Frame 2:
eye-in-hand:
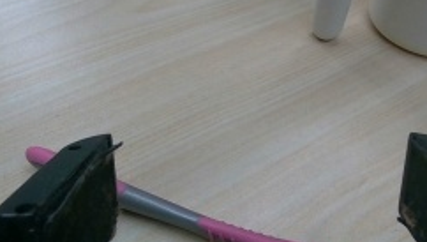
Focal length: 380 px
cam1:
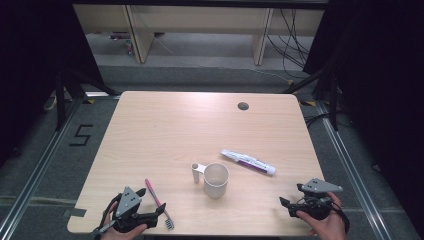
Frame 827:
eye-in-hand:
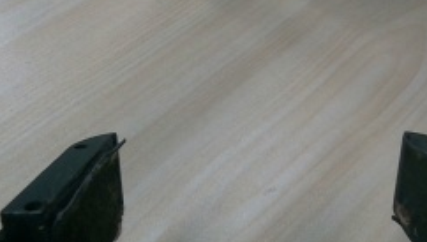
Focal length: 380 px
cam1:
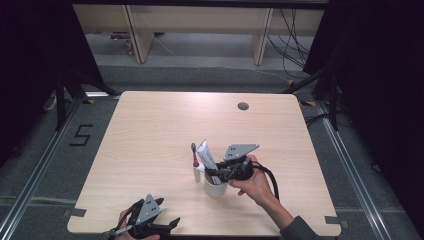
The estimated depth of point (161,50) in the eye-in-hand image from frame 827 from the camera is 17 centimeters.
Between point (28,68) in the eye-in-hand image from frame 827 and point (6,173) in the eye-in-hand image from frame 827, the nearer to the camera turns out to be point (6,173) in the eye-in-hand image from frame 827.
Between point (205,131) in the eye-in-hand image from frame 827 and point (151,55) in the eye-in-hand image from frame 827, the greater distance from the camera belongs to point (151,55) in the eye-in-hand image from frame 827.
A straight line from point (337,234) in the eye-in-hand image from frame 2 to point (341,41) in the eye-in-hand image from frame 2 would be 12 centimeters long.
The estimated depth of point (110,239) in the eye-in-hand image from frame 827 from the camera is 9 centimeters.
